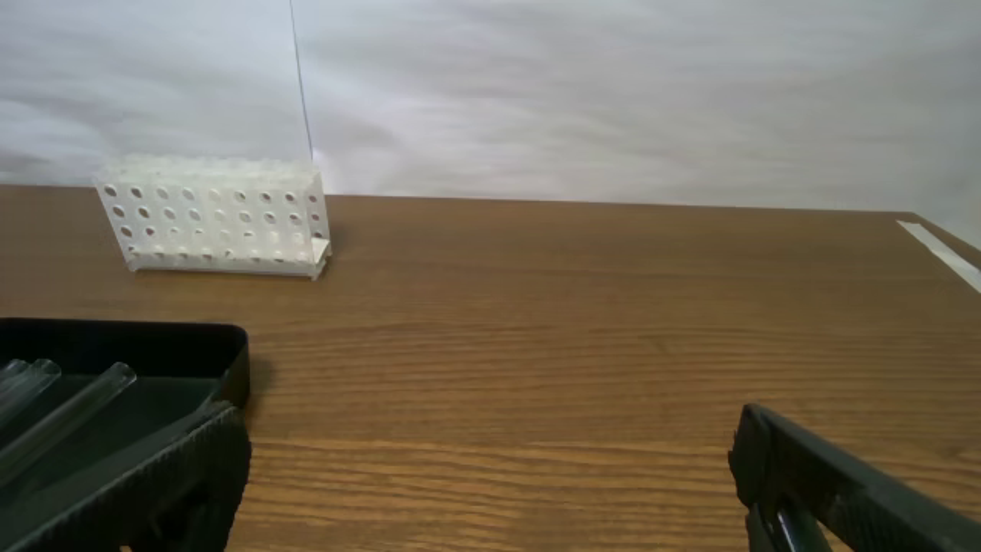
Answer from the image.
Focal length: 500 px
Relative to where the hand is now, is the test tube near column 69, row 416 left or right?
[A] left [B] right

A

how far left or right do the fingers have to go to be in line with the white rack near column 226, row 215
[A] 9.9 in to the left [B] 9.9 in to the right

A

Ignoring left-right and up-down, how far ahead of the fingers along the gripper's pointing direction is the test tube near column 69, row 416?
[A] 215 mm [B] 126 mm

B

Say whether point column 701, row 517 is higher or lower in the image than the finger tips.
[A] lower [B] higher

A

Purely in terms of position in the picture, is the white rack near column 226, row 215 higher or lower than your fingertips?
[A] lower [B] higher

B

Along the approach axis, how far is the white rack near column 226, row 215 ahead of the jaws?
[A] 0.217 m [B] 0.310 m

B

